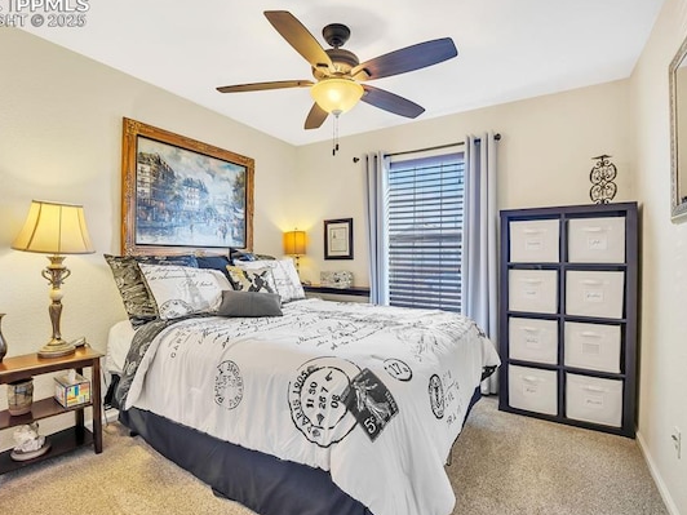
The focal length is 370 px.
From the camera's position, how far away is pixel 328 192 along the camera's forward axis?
4.36m

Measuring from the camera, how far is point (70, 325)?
8.16ft

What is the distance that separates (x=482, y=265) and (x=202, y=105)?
297 centimetres

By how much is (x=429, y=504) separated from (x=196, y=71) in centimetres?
308

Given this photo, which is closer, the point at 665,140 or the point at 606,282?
the point at 665,140

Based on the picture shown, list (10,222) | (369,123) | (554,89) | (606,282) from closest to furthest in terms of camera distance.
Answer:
(10,222) < (606,282) < (554,89) < (369,123)

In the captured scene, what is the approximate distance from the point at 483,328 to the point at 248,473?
238 cm

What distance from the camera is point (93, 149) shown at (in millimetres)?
2622

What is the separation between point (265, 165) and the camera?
13.6ft

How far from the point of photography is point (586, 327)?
2.68 meters

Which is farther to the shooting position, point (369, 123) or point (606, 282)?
point (369, 123)

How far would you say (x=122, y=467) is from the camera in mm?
2083

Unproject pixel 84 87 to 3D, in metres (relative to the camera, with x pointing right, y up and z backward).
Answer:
(-1.82, 1.20, -2.56)

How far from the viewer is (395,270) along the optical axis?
13.2ft

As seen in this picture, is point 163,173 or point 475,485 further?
point 163,173

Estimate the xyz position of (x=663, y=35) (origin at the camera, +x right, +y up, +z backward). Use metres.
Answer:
(1.74, 1.21, -2.01)

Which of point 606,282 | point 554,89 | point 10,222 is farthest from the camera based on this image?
point 554,89

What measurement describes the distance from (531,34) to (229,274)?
8.82 feet

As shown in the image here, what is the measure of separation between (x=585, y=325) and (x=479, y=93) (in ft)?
6.75

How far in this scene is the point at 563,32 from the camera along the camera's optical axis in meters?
2.31

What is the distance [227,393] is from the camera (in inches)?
68.9

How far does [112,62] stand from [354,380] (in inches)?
112

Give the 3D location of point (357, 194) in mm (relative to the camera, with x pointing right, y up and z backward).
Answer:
(152, 721, -4164)
